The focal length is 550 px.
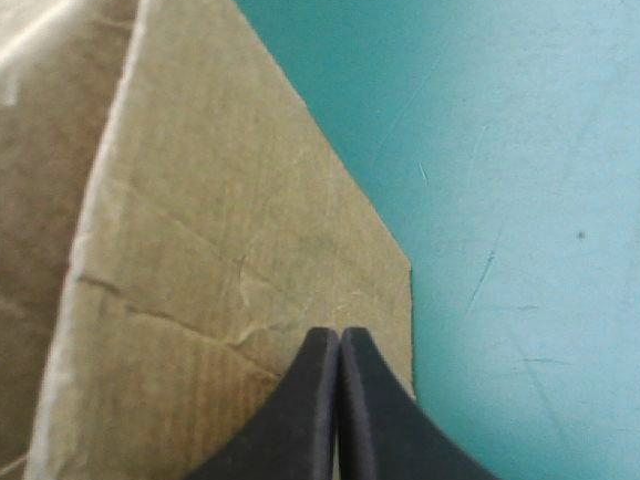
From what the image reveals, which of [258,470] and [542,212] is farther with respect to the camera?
[542,212]

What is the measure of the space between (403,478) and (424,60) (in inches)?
10.09

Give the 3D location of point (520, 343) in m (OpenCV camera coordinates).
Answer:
(0.083, 0.043, 0.226)

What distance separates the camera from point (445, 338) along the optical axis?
9.36 inches

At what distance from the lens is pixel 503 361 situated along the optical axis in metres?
0.227

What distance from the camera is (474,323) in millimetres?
236

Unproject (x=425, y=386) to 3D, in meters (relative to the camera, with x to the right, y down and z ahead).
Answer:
(0.045, 0.062, 0.234)

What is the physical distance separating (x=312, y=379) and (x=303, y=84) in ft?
0.799

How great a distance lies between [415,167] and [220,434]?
0.633 feet

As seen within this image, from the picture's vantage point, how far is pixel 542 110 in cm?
25.5

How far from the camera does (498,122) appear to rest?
26.1cm

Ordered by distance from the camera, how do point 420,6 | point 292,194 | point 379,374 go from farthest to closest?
point 420,6, point 292,194, point 379,374

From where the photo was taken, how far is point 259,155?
12.4 cm

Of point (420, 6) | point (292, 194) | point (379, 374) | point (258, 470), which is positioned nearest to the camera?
point (258, 470)

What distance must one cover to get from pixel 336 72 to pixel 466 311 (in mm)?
152

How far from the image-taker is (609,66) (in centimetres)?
24.9

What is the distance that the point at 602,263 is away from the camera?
0.225 meters

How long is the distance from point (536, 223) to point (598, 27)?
0.339ft

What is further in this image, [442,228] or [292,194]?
[442,228]

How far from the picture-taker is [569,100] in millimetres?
251

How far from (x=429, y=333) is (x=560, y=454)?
0.067 metres

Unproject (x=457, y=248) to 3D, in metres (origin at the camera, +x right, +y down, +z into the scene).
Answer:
(0.063, 0.004, 0.248)

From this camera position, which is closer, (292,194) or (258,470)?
(258,470)
